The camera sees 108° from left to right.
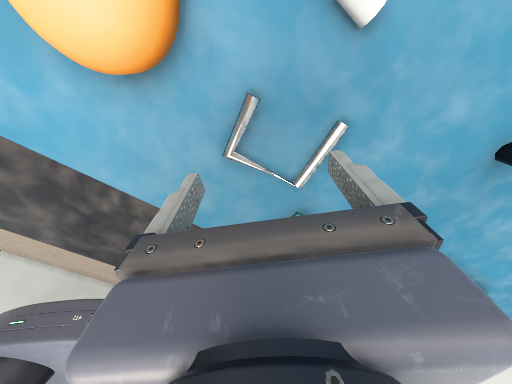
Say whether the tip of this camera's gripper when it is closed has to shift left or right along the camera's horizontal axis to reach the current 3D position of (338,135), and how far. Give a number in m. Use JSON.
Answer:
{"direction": "right", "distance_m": 0.084}

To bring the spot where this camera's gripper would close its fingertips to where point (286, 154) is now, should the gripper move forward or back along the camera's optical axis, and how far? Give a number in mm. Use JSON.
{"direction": "forward", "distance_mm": 64}

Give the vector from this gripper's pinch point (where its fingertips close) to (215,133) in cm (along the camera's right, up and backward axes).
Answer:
(-5.3, 5.0, -5.0)

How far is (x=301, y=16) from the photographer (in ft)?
0.518

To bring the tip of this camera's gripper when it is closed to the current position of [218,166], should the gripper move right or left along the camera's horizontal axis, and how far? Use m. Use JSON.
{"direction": "left", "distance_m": 0.054}

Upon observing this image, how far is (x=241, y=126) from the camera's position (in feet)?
0.654

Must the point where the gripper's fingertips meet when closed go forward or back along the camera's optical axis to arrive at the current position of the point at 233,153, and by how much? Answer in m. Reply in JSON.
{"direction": "forward", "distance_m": 0.058}

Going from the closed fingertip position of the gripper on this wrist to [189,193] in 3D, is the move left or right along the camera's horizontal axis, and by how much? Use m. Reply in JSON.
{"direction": "left", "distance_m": 0.056}

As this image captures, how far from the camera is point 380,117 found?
203 millimetres

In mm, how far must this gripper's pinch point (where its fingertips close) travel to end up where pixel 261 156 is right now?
71

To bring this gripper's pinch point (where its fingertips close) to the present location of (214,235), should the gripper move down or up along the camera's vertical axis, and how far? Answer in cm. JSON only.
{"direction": "down", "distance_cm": 3.5}

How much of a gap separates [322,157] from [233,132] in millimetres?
107

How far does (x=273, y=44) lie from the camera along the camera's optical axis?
168 millimetres

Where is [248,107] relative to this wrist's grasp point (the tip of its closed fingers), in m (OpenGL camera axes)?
(-0.014, 0.068, -0.026)

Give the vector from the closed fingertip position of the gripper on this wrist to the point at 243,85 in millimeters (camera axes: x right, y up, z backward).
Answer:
(-19, 89, -24)

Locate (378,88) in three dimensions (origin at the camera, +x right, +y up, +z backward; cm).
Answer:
(12.3, 10.4, -18.8)

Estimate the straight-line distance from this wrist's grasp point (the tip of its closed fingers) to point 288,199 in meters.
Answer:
0.114

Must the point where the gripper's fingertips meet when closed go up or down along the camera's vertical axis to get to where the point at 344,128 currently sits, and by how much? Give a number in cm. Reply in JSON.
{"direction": "up", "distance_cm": 5.1}

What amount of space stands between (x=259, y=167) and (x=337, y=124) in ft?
0.325

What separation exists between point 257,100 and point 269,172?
0.085m
